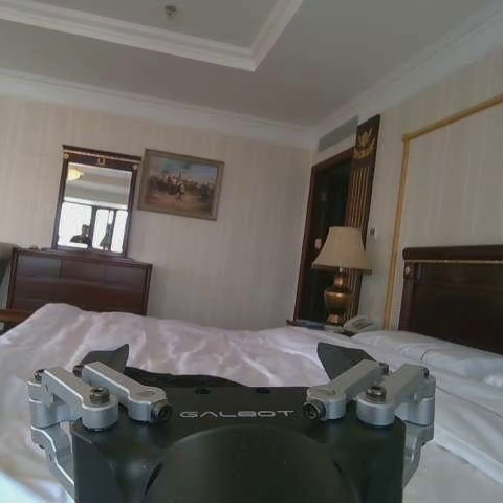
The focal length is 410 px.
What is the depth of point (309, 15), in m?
2.51
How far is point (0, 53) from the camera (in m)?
3.47
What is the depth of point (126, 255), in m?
4.00
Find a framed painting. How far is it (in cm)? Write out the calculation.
Position in the image: (180, 186)
Opposite edges: (140, 179), (219, 191)
Size in pixels = √((219 − 140)² + (191 − 179)²) = 80 px
Physical size ≈ 79.1 cm
Distance = focal length × physical size ÷ size in pixels = 410 × 79.1 ÷ 80 = 405.4 cm
